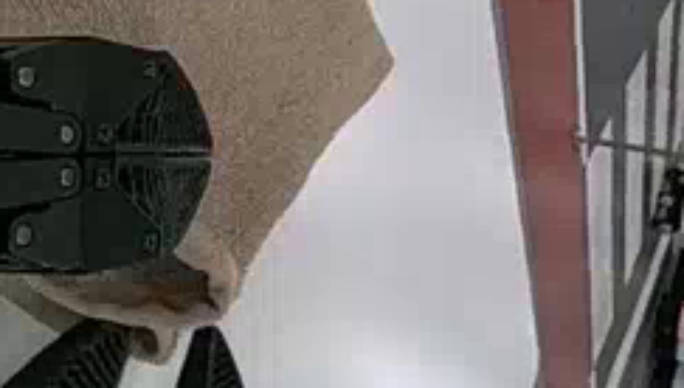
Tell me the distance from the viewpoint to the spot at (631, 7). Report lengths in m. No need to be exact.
About 3.96 metres.
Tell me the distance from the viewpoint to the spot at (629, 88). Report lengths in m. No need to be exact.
About 4.31 metres.
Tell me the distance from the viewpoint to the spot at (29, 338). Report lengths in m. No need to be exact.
About 0.26 metres.
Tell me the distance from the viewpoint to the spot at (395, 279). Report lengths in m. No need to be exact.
About 0.48 metres.
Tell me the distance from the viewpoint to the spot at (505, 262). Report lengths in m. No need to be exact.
About 0.65 metres.
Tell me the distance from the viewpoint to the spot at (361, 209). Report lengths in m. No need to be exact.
About 0.42 metres.
